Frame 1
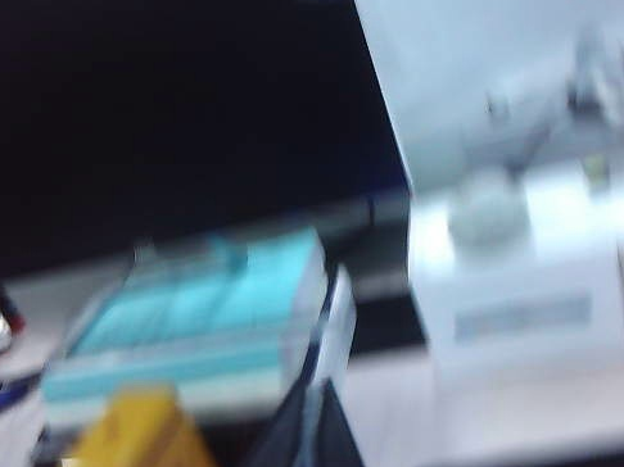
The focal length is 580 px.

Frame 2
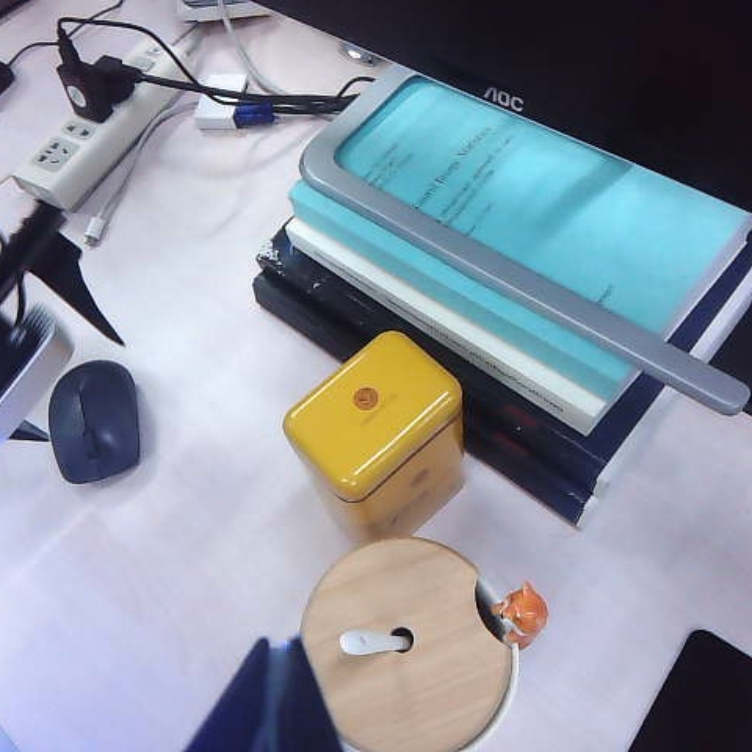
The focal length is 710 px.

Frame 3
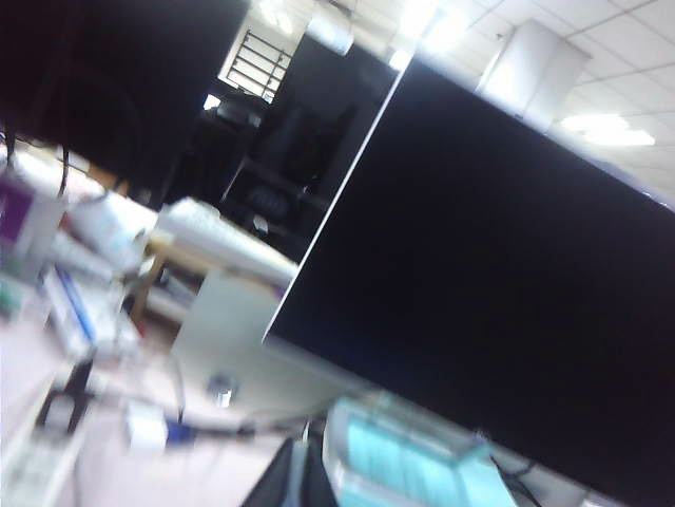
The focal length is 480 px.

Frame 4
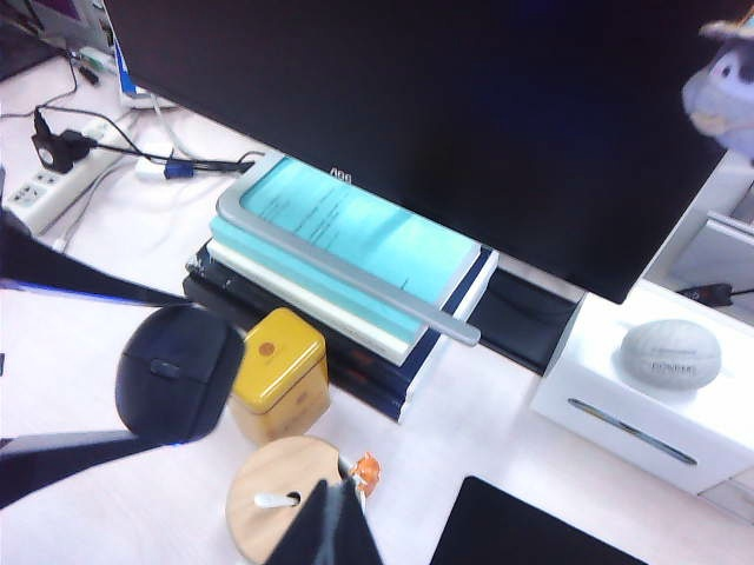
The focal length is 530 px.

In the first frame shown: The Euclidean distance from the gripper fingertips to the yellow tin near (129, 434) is 15 in.
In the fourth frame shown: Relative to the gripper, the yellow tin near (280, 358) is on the left.
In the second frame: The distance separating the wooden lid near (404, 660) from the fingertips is 11 in.
